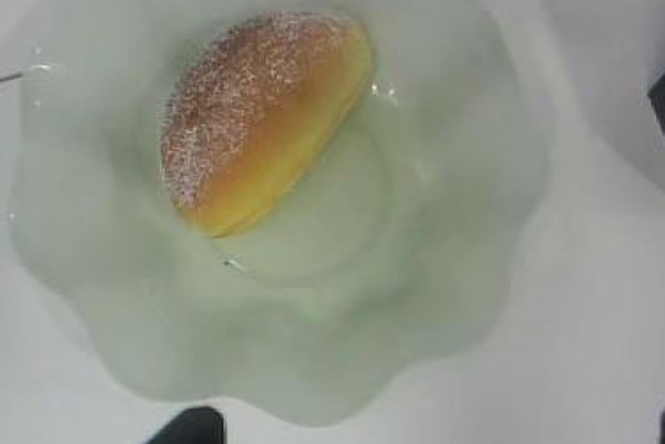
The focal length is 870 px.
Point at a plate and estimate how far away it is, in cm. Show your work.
Pixel: (126, 322)
Opposite edges: (21, 130), (541, 197)
Apparent size = sqrt((541 - 21)^2 + (197 - 130)^2) = 524 px
Physical size ≈ 21.7 cm
Distance from the camera = focal length * physical size / apparent size = 870 * 21.7 / 524 = 36.0 cm
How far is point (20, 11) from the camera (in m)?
0.42
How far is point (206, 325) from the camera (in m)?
0.38
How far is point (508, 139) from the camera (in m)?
0.38
